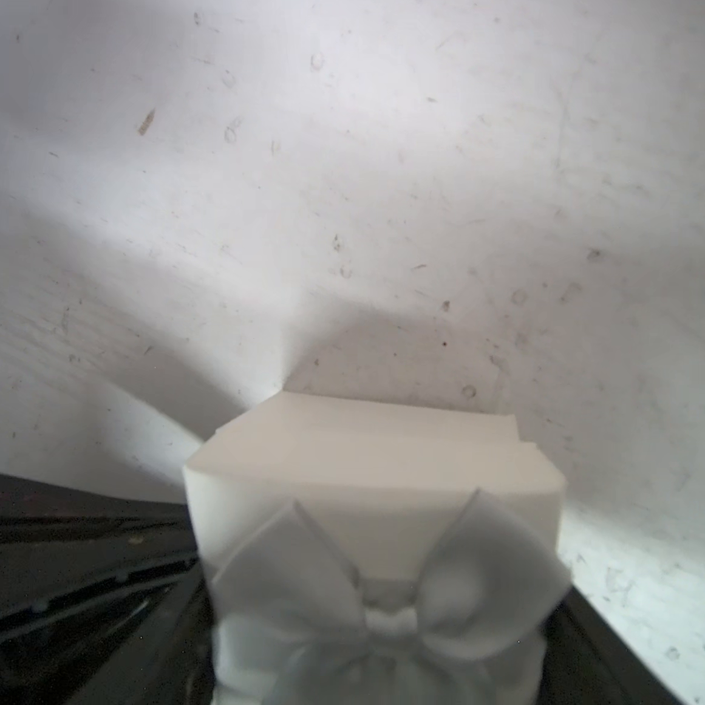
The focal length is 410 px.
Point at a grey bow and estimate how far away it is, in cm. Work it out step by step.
Position in the image: (408, 655)
Opposite edges: (214, 597), (561, 597)
Size in pixels = 561 - 214 = 347 px
Actual size ≈ 6.3 cm
Distance = focal length * actual size / size in pixels = 410 * 6.3 / 347 = 7.4 cm
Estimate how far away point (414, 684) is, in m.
0.073
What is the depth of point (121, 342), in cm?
13.7
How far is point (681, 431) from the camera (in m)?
0.111
